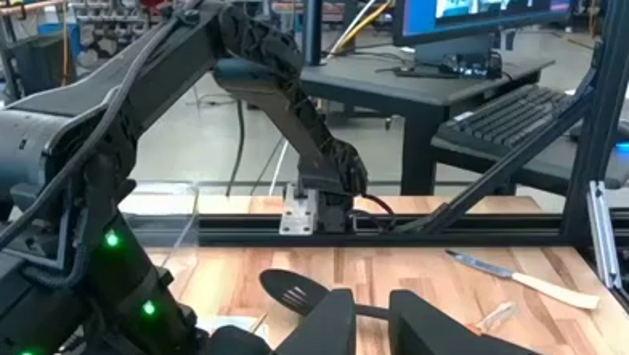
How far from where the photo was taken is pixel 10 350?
0.874 ft

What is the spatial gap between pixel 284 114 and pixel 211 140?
3.37 meters

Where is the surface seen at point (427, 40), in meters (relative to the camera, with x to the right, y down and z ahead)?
(0.226, -0.269, 1.053)

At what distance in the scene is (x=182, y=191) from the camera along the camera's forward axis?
0.84 meters

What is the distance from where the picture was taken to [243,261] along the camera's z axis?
74.2 centimetres

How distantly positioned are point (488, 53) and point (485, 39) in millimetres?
33

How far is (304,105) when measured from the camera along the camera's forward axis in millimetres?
588

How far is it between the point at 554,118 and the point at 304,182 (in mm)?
355

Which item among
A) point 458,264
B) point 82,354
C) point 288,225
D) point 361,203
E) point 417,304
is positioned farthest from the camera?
point 361,203

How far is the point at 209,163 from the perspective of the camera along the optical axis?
136.13 inches

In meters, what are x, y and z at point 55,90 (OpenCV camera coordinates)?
(-0.159, -0.053, 0.327)

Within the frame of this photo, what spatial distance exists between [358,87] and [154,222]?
20.93 inches

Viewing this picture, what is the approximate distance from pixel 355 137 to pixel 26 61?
258.1 centimetres

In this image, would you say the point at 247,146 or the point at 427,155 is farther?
the point at 247,146

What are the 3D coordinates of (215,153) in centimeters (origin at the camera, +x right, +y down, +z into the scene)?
(-67.4, -15.9, 361.1)

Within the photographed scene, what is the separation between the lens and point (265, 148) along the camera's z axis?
12.056 ft

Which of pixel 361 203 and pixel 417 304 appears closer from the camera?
pixel 417 304

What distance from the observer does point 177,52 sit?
38.7cm

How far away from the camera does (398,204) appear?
899 mm

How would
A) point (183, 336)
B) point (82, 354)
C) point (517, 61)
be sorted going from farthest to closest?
point (517, 61)
point (183, 336)
point (82, 354)

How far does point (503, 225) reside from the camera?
0.81 meters

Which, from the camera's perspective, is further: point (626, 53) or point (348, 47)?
point (348, 47)

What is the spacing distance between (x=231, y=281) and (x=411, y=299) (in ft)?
2.04
